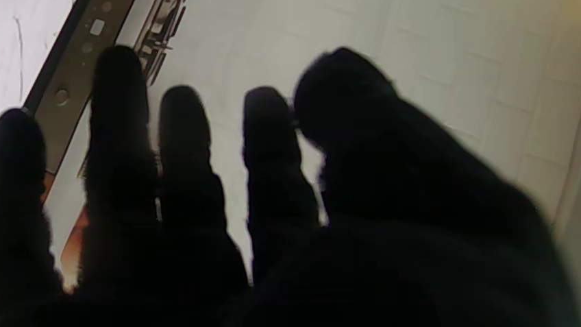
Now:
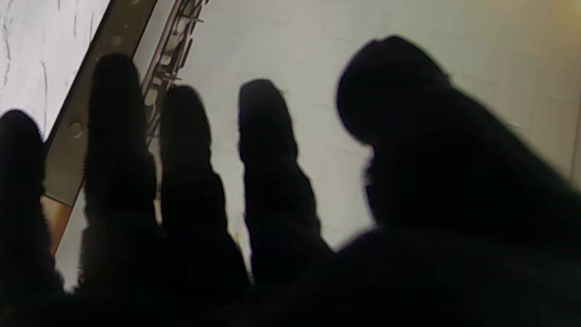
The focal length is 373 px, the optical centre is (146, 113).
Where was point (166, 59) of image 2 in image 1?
[157, 28]
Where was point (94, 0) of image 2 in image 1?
out of view
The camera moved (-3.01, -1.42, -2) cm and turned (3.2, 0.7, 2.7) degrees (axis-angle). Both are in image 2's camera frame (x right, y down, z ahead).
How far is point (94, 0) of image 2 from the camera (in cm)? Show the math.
Same point in image 1: out of view, so can't triangulate
Depth by eye ~ 47.6 cm
